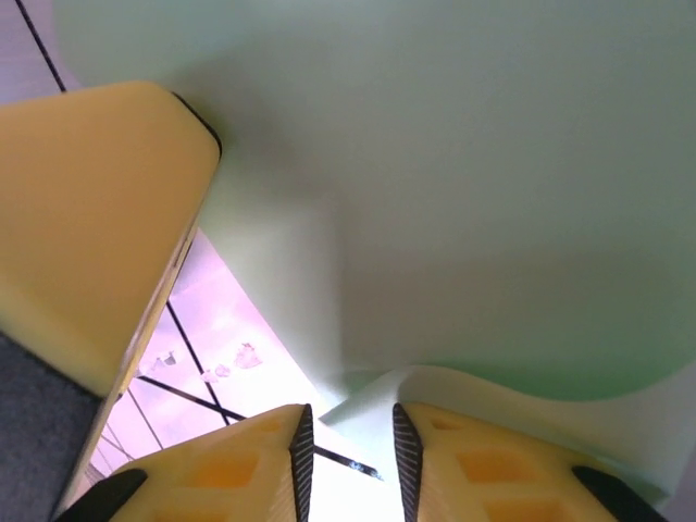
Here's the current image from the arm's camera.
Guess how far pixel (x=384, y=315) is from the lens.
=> 3.2 in
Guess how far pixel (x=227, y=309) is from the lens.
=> 4.7 in
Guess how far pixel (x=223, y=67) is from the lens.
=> 3.0 in
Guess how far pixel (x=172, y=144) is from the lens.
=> 2.6 in
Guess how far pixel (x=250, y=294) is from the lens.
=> 4.2 in
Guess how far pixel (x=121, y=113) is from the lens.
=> 2.4 in
